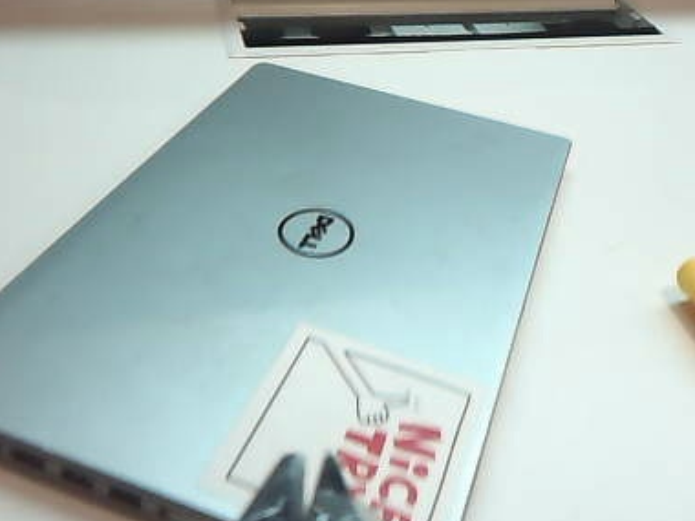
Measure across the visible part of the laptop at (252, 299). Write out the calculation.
True size ≈ 22.8 cm
Edge pixels: (55, 243), (503, 372)
Size in pixels = √((503 - 55)² + (372 - 243)²) = 466 px
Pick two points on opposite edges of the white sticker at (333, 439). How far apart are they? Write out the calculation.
True size ≈ 9.4 cm
Edge pixels: (249, 406), (467, 493)
Size in pixels = √((467 - 249)² + (493 - 406)²) = 235 px
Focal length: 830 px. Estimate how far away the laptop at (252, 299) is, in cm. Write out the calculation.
Distance from the camera = focal length · true size / size in pixels = 830 · 22.8 / 466 = 40.6 cm
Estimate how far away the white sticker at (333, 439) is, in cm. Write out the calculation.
Distance from the camera = focal length · true size / size in pixels = 830 · 9.4 / 235 = 33.2 cm
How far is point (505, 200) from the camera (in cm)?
48.6
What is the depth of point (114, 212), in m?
0.440
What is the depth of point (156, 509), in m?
0.311
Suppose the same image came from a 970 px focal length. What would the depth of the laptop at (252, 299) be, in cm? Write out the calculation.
Distance from the camera = focal length · true size / size in pixels = 970 · 22.8 / 466 = 47.5 cm
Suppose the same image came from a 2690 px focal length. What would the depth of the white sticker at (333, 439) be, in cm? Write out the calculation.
Distance from the camera = focal length · true size / size in pixels = 2690 · 9.4 / 235 = 107.6 cm
